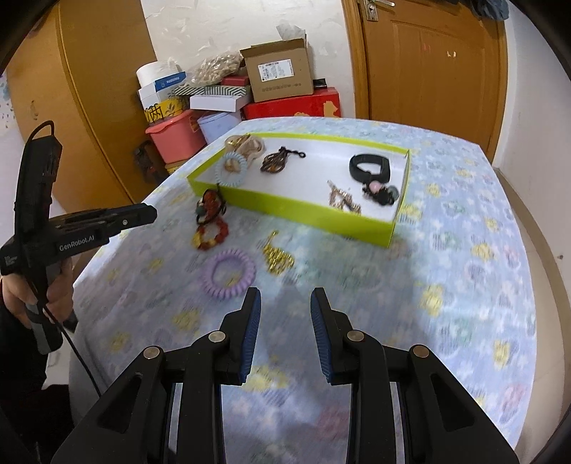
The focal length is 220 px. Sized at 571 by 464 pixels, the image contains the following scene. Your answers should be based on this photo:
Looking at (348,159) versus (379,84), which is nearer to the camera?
(348,159)

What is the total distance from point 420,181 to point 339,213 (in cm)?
15.1

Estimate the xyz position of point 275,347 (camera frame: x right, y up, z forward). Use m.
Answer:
(-0.007, -0.080, 0.150)

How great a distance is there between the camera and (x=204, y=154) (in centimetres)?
42.2

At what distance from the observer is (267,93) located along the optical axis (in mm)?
744

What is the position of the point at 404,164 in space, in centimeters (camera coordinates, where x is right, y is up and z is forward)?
(16.3, 10.2, 25.2)

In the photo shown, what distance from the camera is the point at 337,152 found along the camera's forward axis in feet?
0.99

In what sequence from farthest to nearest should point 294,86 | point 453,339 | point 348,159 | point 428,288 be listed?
point 294,86 > point 348,159 > point 428,288 > point 453,339

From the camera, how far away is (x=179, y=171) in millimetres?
392

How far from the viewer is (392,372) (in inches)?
2.49

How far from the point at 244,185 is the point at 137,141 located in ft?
2.70

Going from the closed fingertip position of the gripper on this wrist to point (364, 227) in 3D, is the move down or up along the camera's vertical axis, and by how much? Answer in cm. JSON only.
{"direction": "up", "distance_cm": 4.7}

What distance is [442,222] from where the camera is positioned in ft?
0.64

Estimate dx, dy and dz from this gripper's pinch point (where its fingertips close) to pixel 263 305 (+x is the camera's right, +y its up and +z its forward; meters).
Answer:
(-0.018, -0.017, 0.046)

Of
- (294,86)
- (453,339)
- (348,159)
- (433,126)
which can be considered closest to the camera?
(453,339)

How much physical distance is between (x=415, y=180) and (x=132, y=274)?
38.6cm

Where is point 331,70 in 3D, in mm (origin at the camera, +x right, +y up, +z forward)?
(210, 757, 750)

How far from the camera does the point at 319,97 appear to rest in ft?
2.40

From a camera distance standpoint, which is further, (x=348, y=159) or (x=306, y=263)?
(x=348, y=159)

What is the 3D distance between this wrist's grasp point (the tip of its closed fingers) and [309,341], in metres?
0.05

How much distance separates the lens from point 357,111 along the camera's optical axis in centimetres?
87.6

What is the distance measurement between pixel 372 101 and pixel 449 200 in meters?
0.85

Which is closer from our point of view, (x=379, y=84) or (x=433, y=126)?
(x=379, y=84)

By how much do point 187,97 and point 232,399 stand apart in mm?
1020

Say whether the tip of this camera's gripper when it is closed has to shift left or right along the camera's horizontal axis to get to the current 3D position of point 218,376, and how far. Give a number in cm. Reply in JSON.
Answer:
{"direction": "left", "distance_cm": 2.4}

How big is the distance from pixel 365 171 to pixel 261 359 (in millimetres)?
225

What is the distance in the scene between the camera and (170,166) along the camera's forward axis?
89.3 cm
